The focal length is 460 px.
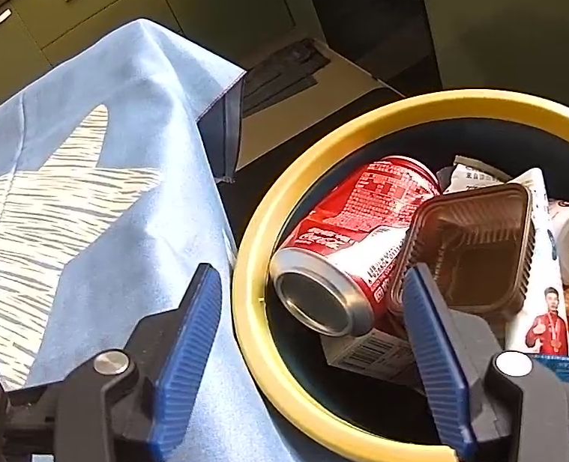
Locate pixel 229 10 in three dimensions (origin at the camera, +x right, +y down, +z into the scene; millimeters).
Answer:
(-209, -787, 1514)

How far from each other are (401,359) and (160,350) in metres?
0.195

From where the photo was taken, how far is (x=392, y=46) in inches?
42.47

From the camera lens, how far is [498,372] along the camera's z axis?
75mm

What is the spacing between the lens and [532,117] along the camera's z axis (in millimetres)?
249

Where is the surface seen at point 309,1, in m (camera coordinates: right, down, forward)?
(0.076, -0.749, 1.378)

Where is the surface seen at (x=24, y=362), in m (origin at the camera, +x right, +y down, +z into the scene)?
(-0.135, 0.073, 0.207)

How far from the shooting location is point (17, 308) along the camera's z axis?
0.236 metres

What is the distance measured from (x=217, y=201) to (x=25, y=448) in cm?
23.9

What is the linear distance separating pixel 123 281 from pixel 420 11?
0.872m

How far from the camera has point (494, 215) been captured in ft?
0.700

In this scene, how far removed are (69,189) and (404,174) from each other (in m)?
0.222

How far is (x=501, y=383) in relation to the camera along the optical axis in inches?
2.91

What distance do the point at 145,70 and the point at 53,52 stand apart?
1302mm

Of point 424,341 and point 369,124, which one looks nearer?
point 424,341

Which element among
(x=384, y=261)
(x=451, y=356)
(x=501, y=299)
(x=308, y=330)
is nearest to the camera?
(x=451, y=356)

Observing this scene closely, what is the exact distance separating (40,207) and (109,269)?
116 millimetres

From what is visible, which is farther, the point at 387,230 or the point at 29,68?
the point at 29,68

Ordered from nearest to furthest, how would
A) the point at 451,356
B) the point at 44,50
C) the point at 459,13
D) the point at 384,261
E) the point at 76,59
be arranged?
the point at 451,356, the point at 384,261, the point at 76,59, the point at 459,13, the point at 44,50

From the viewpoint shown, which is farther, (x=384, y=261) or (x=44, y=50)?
(x=44, y=50)

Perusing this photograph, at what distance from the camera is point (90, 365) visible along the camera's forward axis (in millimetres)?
80

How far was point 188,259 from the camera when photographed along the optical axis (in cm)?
22.1

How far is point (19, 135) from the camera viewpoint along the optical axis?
380 millimetres
